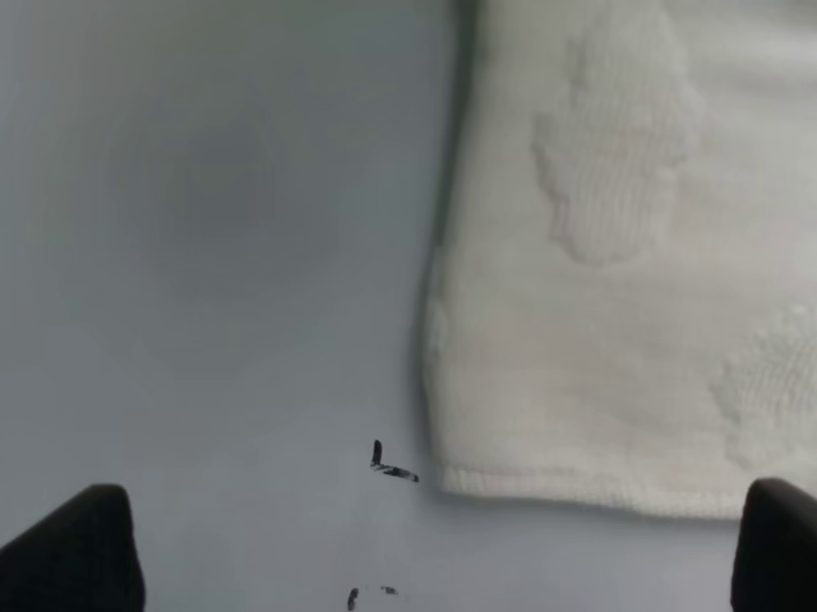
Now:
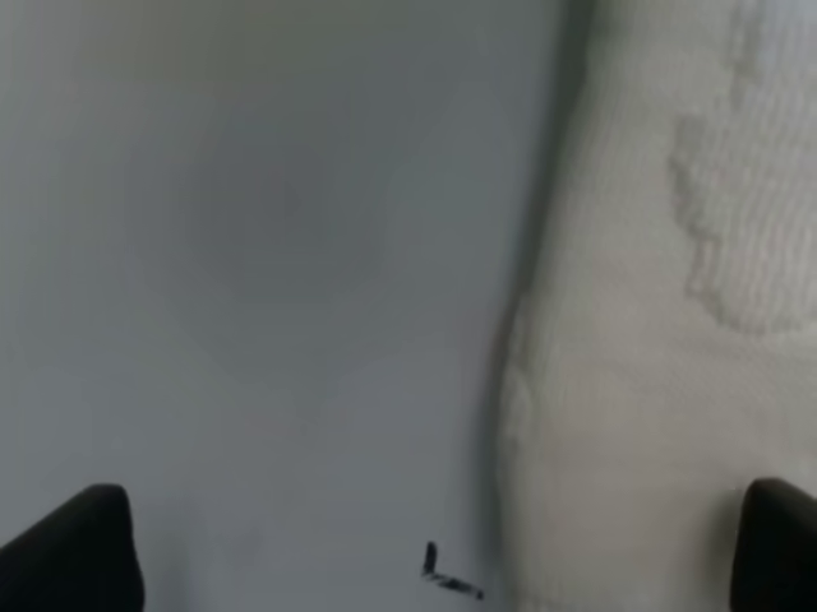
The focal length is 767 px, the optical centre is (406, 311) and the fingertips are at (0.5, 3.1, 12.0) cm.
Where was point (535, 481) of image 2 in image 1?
[451, 379]
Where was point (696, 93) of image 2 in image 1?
[546, 98]
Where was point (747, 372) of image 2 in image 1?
[593, 292]
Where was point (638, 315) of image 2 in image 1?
[518, 254]
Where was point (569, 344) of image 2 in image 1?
[471, 278]
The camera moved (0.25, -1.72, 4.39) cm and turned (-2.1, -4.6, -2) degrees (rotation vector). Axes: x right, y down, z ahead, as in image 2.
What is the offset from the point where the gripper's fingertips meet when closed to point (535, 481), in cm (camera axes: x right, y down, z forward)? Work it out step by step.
In image 1: (451, 379)
Lens distortion: small
With the camera's turn undone = (451, 379) rotated by (2.1, 4.6, 2) degrees = (511, 354)
Shift in y = 354 - 481 = -127 px
Pixels from centre = 354 - 311 = 43 px
Depth = (focal length * move down - pixels from centre * move ahead) / shift = (767 * (-1.72) - 43 * 4.39) / (-127) = (-1319.24 - 188.77) / (-127) = -1508.01 / (-127) = 11.9 cm
Right of the camera = (x - centre x) * depth / focal length = (535 - 406) * 11.9 / 767 = 2.0 cm
Down from the camera = (y - centre y) * depth / focal length = (481 - 311) * 11.9 / 767 = 2.6 cm
Offset = (right, down, depth) - fingertips = (2.0, 2.6, 11.9) - (0.5, 3.1, 12.0) = (1.5, -0.5, -0.1) cm
Is that point where the fingertips would close? yes
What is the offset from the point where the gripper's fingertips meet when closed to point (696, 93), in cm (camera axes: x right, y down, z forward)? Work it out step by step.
In image 1: (546, 98)
Lens distortion: small
With the camera's turn undone = (546, 98) rotated by (2.1, 4.6, 2) degrees = (621, 69)
Shift in x = 621 - 696 = -75 px
Pixels from centre = 621 - 406 = 215 px
Depth = (focal length * move right - pixels from centre * move ahead) / shift = (767 * 0.25 - 215 * 4.39) / (-75) = (191.75 - 943.85) / (-75) = -752.1 / (-75) = 10.0 cm
Right of the camera = (x - centre x) * depth / focal length = (696 - 406) * 10.0 / 767 = 3.8 cm
Down from the camera = (y - centre y) * depth / focal length = (93 - 311) * 10.0 / 767 = -2.8 cm
Offset = (right, down, depth) - fingertips = (3.8, -2.8, 10.0) - (0.5, 3.1, 12.0) = (3.3, -5.9, -2.0) cm
Is that point where the fingertips would close? no
